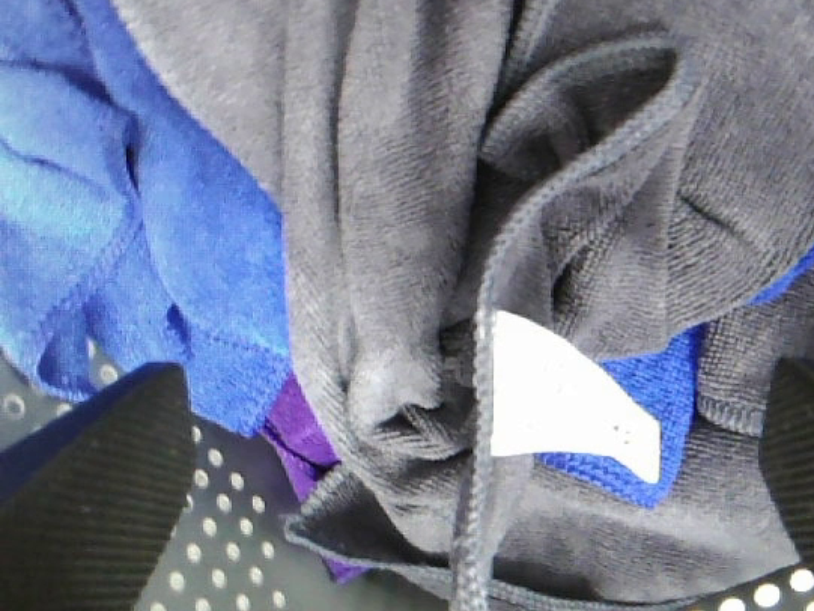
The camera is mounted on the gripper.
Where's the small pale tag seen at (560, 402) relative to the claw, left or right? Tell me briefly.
Right, judging by the image.
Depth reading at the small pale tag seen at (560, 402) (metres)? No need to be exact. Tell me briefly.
Around 0.14 m.
